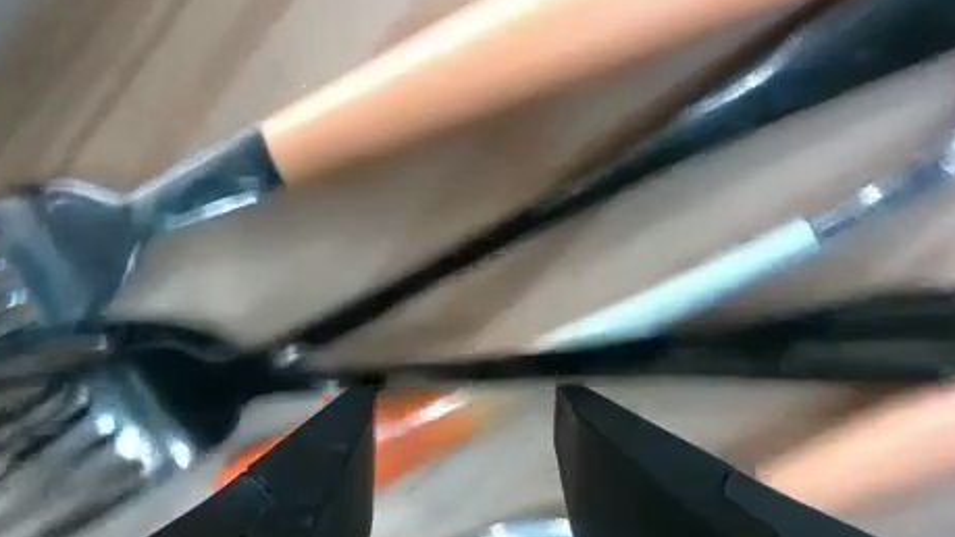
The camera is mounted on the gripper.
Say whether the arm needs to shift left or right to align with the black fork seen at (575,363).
Going by the photo, right.
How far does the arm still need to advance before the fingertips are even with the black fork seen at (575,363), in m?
0.005 m from the fingertips.
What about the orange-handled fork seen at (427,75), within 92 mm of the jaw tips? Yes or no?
Yes.
